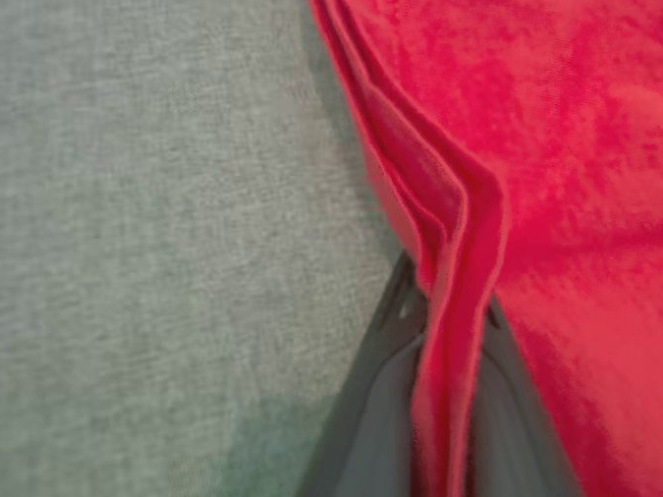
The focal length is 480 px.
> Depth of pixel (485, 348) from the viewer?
about 0.073 meters
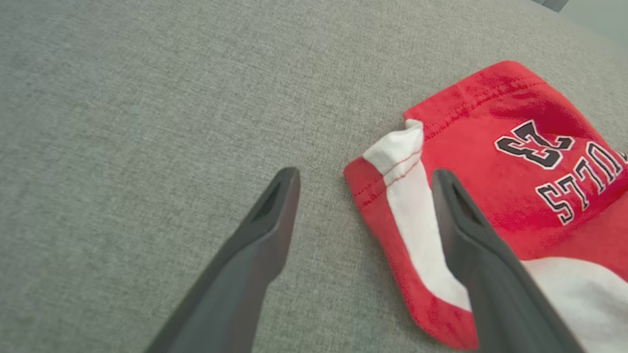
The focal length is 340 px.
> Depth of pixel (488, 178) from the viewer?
about 0.154 meters
